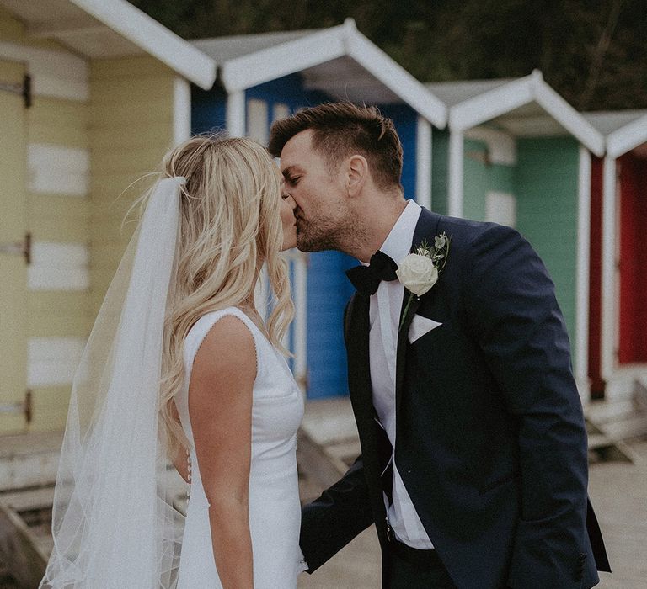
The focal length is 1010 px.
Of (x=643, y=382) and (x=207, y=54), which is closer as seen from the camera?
(x=207, y=54)

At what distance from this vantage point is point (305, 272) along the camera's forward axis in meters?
8.05

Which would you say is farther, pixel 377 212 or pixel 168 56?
pixel 168 56

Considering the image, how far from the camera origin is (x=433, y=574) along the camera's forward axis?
260 centimetres

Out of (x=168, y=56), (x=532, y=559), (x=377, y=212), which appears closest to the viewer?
(x=532, y=559)

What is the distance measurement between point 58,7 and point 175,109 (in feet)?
2.94

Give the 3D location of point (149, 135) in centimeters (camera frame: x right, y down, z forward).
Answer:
(-110, -100, 639)

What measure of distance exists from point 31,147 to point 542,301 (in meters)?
4.67

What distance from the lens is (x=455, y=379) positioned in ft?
8.18

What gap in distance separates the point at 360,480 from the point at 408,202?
0.82 m

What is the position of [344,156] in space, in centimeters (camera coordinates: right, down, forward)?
(6, -39, 287)

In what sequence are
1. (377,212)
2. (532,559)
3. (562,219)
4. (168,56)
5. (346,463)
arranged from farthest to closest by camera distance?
1. (562,219)
2. (346,463)
3. (168,56)
4. (377,212)
5. (532,559)

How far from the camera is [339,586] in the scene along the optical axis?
5523 millimetres

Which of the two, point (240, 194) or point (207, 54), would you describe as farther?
point (207, 54)

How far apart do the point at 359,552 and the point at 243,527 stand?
160 inches

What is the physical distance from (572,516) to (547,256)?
8.01 meters

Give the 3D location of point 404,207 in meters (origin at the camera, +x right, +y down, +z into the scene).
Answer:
(0.23, -0.24, 2.84)

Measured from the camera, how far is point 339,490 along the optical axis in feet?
9.70

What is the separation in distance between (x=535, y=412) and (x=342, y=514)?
780mm

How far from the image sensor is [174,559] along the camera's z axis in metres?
2.75

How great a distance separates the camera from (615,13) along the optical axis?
20484 mm

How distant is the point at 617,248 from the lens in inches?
451

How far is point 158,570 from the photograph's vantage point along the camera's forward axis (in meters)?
2.65
